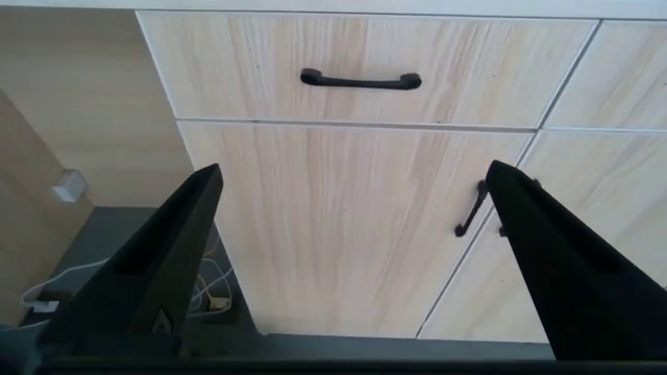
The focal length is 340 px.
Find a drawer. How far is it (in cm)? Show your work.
Position in the image: (261, 63)
Endpoints: (156, 64), (563, 74)
Span in pixels = sqrt((563 - 156)^2 + (74 - 64)^2) = 407 px
Real span: about 45.7 cm
Distance = focal length * real span / span in pixels = 340 * 45.7 / 407 = 38.2 cm
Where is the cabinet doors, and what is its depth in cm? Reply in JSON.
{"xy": [344, 229], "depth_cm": 62.0}
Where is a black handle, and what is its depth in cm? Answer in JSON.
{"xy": [361, 83], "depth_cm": 37.4}
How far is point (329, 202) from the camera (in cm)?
55.6
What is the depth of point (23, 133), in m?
1.056
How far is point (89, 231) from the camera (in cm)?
130.3
